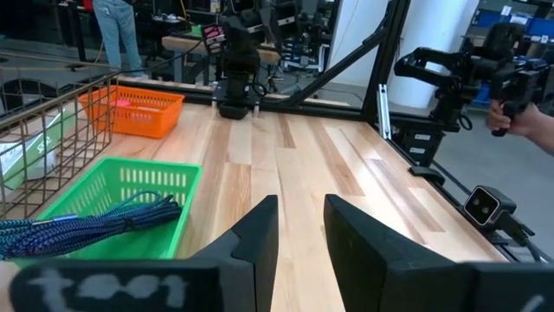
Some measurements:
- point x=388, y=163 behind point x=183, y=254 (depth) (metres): 0.27
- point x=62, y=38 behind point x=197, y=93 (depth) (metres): 3.17
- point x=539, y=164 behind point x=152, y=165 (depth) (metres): 2.99
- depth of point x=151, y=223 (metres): 0.29
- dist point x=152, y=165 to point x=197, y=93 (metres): 0.46
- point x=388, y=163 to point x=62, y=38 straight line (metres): 4.98
